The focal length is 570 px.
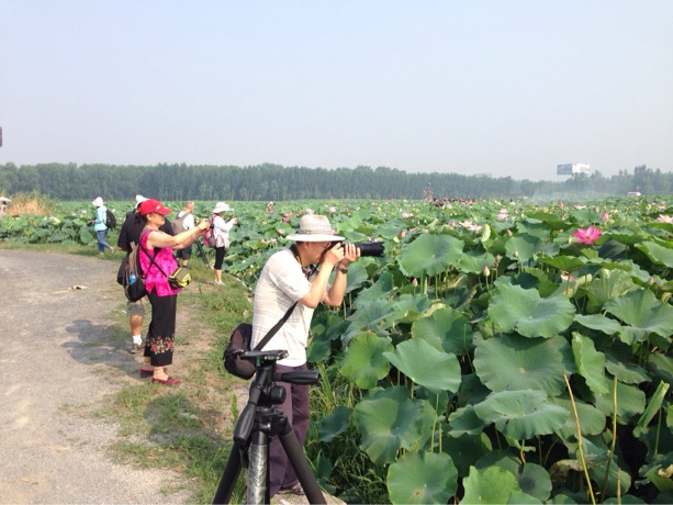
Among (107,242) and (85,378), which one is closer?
(85,378)

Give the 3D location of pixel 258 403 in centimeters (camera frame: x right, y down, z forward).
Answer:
(-26, 51, 193)

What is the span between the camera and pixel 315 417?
3.79 meters

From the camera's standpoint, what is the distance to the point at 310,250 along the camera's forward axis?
104 inches

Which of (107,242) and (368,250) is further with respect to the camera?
(107,242)

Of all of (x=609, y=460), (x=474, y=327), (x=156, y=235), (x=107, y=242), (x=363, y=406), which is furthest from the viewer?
(x=107, y=242)

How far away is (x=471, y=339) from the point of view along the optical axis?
3.29 m

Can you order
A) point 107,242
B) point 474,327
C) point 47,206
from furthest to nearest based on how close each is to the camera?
point 47,206 → point 107,242 → point 474,327

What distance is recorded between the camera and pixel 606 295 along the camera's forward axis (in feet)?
10.5

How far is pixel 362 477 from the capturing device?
2945 millimetres

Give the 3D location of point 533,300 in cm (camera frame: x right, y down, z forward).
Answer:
(105, 26, 306)

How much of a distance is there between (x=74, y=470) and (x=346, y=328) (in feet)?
6.58

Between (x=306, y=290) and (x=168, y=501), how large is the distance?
124 cm

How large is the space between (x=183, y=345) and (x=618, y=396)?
3984 mm

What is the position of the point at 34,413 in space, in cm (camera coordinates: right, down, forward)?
(-201, 107, 379)

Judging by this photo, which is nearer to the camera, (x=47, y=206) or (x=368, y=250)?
(x=368, y=250)

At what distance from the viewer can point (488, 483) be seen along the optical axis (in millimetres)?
2240

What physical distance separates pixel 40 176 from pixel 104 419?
79298mm

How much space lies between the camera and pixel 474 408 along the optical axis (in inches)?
96.8

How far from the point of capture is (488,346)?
2.88 metres

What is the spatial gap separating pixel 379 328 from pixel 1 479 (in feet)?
7.14

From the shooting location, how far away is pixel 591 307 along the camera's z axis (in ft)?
10.7

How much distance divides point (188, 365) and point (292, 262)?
9.07 ft
